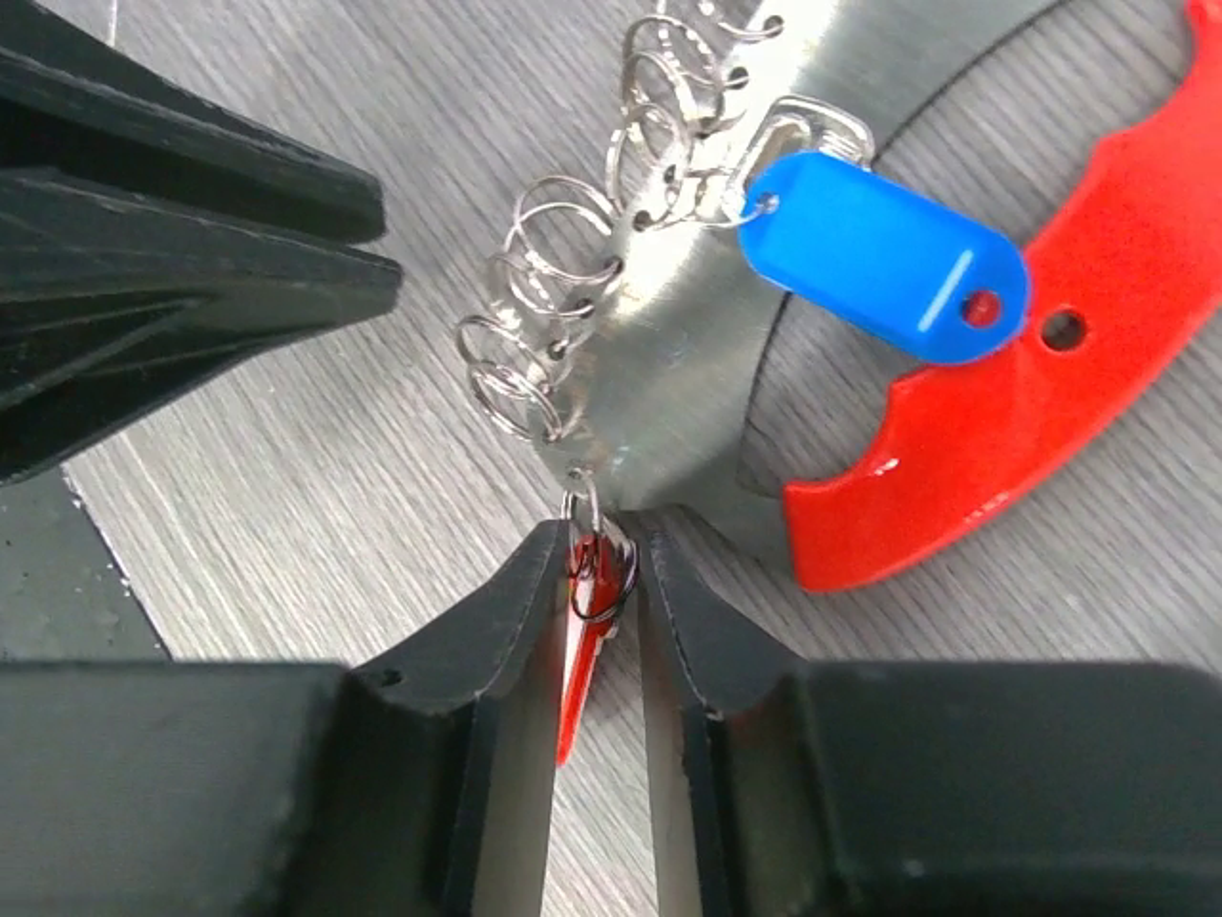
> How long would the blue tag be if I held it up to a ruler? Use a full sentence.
Measured along its longest side, the blue tag is about 4.9 centimetres.
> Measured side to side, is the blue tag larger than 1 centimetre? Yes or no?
Yes.
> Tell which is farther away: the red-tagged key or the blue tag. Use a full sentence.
When the red-tagged key and the blue tag are compared by camera distance, the farther is the red-tagged key.
